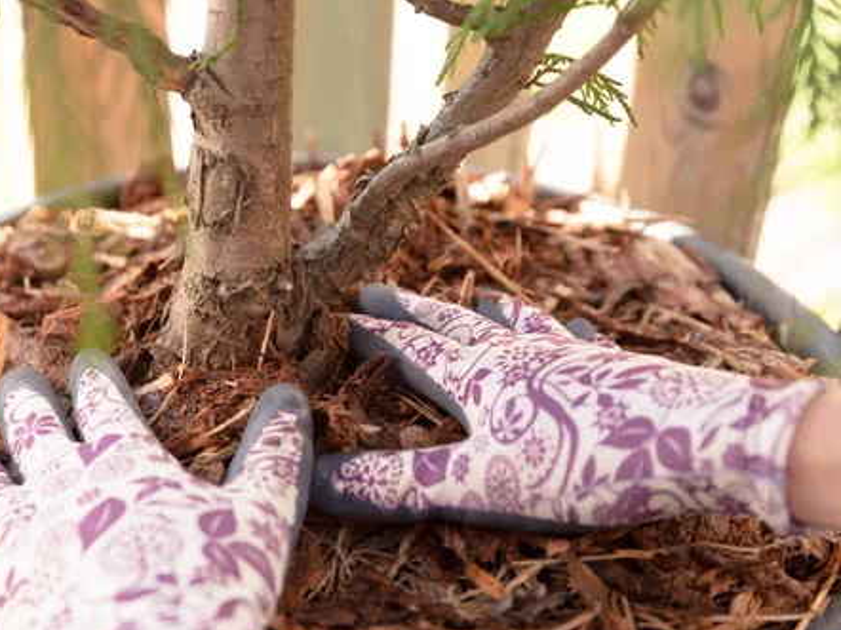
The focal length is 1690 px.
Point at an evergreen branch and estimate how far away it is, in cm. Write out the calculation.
Position in the image: (588, 92)
Edge pixels: (541, 65), (634, 117)
Apparent size = √((634 − 541)² + (117 − 65)²) = 107 px
Actual size ≈ 4.8 cm
Distance = focal length × actual size ÷ apparent size = 1690 × 4.8 ÷ 107 = 75.8 cm
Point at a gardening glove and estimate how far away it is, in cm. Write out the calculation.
Position in the image: (560, 427)
Edge pixels: (320, 457), (788, 450)
Apparent size = √((788 − 320)² + (457 − 450)²) = 468 px
Actual size ≈ 19.4 cm
Distance = focal length × actual size ÷ apparent size = 1690 × 19.4 ÷ 468 = 70.1 cm
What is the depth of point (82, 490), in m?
0.68
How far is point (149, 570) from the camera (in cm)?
62.9
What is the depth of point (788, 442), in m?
0.65
